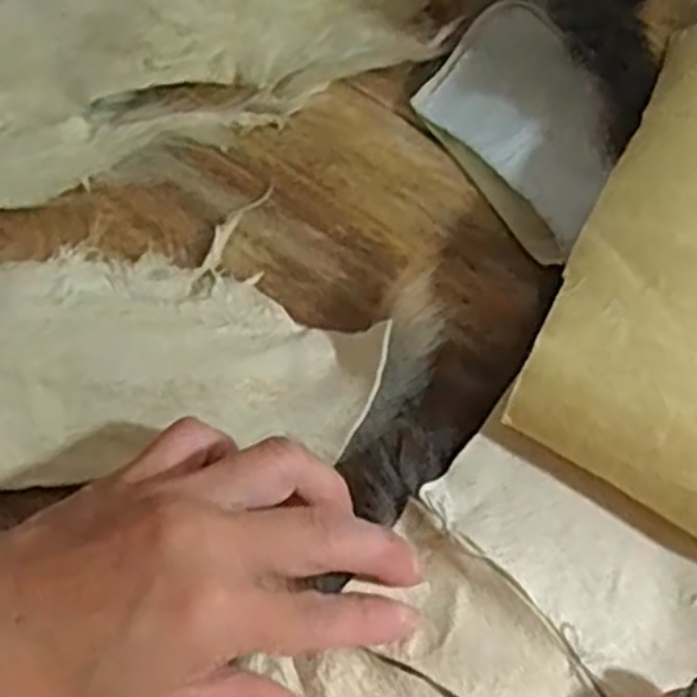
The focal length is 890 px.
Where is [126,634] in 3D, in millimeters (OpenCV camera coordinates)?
(-56, 73, 226)

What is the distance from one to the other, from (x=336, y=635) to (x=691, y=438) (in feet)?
0.42

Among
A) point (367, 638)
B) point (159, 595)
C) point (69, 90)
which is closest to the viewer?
point (159, 595)

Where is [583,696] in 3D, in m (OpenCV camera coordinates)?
(0.072, 0.107, 0.269)

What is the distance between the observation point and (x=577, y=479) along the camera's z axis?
12.11 inches

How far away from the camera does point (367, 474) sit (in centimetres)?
30.8

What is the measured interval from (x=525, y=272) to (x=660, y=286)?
72mm

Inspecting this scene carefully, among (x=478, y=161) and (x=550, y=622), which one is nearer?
(x=550, y=622)

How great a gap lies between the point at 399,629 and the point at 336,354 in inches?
4.25

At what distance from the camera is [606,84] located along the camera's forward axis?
0.37 meters

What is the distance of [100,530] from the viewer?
24.2cm

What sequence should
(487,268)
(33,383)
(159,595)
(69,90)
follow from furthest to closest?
1. (69,90)
2. (487,268)
3. (33,383)
4. (159,595)

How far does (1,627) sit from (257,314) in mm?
159

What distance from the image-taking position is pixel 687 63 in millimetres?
364

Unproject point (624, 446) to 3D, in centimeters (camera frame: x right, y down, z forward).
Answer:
(8.9, 3.2, 28.5)

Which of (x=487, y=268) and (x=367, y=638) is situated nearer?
(x=367, y=638)

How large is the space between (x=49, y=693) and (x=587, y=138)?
29.2cm

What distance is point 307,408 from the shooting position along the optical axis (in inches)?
12.63

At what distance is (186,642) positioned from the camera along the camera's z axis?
0.761ft

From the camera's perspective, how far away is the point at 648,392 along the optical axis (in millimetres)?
285

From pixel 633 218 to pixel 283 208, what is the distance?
151mm

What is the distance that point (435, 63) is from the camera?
43.1 cm

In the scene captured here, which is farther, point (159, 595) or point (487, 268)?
point (487, 268)
